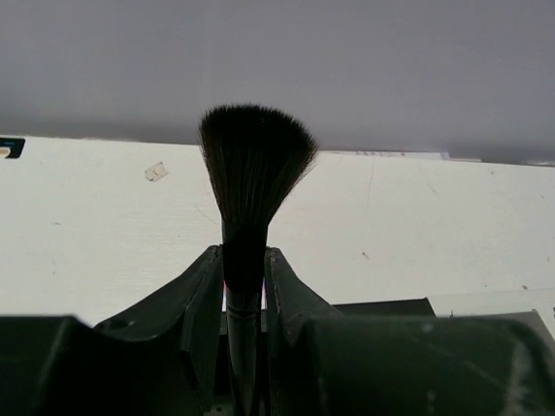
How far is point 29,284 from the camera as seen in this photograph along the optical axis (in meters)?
0.335

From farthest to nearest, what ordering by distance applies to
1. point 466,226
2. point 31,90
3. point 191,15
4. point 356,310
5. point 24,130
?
point 466,226 > point 24,130 > point 31,90 > point 191,15 > point 356,310

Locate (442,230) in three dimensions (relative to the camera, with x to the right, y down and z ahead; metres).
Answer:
(0.214, 0.029, 0.503)

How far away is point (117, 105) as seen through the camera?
45.1cm

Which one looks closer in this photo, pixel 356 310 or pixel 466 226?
pixel 356 310

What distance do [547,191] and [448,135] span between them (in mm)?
183

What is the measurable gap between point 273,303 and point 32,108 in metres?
0.469

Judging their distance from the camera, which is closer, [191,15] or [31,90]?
[191,15]

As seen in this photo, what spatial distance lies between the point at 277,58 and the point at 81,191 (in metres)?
0.270

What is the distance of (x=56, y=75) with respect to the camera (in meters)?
0.407

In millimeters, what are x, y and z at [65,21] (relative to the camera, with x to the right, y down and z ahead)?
(-211, -186, 368)

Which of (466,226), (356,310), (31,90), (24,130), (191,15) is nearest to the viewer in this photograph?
(356,310)

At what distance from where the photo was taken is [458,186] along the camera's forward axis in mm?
569

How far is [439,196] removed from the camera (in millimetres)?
545

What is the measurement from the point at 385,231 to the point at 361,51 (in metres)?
0.218

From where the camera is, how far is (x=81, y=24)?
1.222 ft

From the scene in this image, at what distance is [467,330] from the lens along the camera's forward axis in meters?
0.034

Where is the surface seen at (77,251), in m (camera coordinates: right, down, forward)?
(-0.199, 0.043, 0.366)

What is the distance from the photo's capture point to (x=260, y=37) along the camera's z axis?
1.376ft

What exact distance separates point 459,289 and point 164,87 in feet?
1.371

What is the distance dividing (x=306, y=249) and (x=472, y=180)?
313mm

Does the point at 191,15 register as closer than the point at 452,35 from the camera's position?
Yes

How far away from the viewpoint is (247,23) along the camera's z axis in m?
0.405
